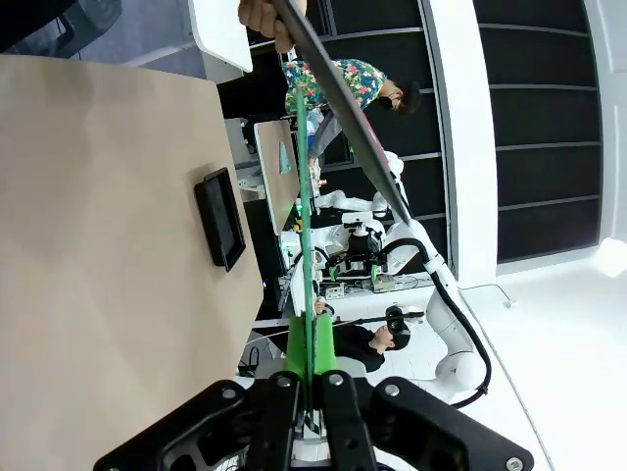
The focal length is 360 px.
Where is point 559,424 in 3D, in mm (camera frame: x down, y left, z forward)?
(1625, -2199, 2308)

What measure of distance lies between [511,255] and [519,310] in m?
1.22

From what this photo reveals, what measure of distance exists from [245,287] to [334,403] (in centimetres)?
75.9

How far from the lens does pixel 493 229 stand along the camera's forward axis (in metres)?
4.61

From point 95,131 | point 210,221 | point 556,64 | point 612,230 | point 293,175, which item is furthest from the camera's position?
point 612,230

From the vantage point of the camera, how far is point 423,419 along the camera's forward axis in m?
0.09

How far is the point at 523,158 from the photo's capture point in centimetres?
429.5

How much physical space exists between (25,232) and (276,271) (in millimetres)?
1755

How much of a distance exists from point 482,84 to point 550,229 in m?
2.47

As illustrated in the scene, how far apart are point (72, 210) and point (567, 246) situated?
6.25 m

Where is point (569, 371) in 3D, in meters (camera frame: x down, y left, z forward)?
(1.332, -2.635, 2.793)

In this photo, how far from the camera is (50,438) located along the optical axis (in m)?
0.22

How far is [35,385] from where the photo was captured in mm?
222

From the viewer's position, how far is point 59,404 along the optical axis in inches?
9.55

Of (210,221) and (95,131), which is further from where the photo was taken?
(210,221)

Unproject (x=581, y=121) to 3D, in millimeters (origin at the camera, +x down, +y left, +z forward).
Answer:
(-1774, -3978, 3972)

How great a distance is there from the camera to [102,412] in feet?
0.98

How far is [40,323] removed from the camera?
246mm

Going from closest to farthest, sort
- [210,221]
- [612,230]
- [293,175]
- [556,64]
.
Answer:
[210,221] < [293,175] < [556,64] < [612,230]

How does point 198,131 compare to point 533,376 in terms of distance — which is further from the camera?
point 533,376

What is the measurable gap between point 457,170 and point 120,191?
457.8cm

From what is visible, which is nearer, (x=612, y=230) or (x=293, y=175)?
(x=293, y=175)

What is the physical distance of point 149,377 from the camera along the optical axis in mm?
402
